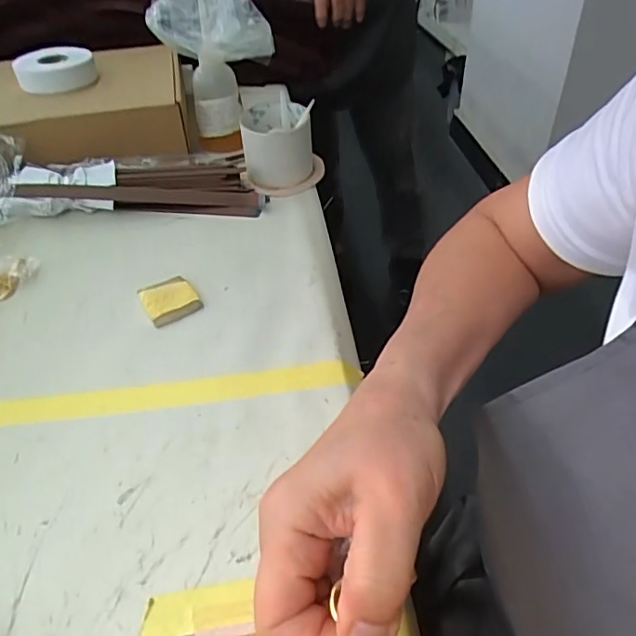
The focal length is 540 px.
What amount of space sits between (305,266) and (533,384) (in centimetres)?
30.1

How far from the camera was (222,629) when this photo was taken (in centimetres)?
28.7

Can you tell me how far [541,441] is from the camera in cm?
24.6

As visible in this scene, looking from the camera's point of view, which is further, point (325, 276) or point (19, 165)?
point (19, 165)

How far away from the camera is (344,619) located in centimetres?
19.2

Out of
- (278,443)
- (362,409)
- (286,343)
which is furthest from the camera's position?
(286,343)

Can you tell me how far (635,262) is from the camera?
0.26 meters

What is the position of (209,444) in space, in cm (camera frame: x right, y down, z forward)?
(-7.6, 8.9, 37.6)

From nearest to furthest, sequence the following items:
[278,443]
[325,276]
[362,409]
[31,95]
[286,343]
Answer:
[362,409], [278,443], [286,343], [325,276], [31,95]

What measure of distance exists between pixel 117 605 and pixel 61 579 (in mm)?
40

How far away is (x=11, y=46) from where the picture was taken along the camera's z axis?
952mm

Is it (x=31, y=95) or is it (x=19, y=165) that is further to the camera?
(x=31, y=95)

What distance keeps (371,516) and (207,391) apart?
0.24 m

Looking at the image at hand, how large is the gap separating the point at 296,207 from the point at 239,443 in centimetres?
32.0

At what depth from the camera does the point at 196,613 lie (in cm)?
29.5

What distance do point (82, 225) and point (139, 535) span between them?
0.39 m

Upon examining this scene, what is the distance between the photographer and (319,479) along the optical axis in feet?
0.70

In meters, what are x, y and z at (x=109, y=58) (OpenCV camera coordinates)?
(-0.293, -0.365, 0.753)

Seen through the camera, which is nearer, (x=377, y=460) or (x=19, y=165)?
(x=377, y=460)

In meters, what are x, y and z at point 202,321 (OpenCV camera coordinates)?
(-0.102, 0.003, 0.472)

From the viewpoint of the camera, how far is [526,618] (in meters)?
0.23

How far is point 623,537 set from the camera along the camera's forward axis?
0.21 meters

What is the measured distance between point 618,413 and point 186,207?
0.49m
